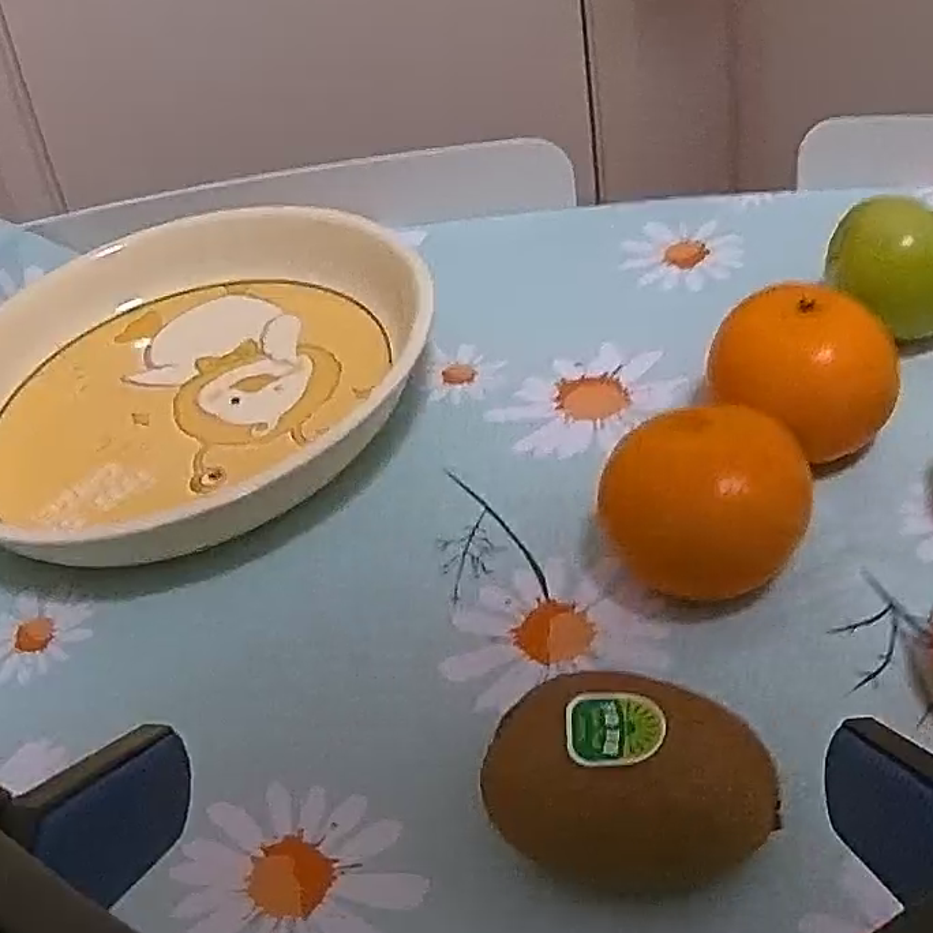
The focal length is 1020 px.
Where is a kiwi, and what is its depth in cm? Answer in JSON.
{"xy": [630, 795], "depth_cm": 20.3}
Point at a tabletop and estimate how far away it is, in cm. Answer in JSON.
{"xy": [307, 649], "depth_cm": 28.5}
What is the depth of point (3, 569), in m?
0.322
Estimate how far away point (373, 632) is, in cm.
28.7
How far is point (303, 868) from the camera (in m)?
0.234
